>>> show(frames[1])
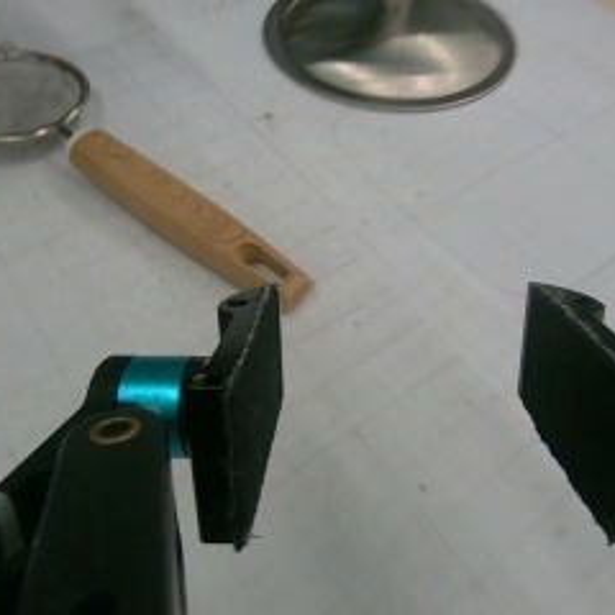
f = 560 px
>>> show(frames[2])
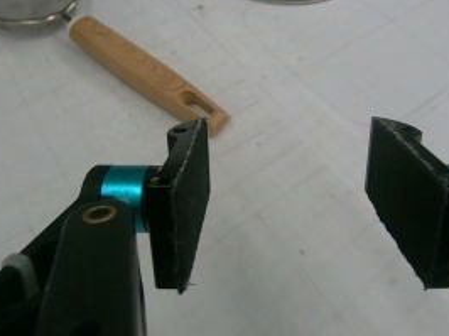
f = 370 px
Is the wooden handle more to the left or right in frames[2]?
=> left
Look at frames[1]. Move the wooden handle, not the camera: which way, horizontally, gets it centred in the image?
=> right
